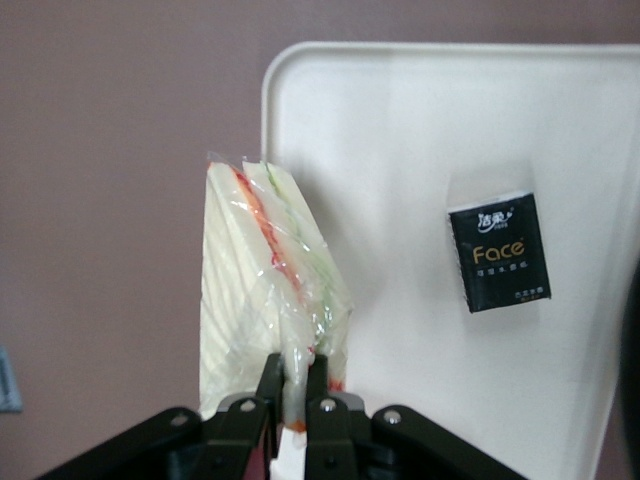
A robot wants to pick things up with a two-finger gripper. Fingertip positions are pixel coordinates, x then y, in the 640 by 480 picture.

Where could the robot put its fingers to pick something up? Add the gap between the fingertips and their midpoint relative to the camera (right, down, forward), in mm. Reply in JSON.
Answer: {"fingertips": [[437, 260], [549, 235]], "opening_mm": 75, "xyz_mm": [116, 5, 265]}

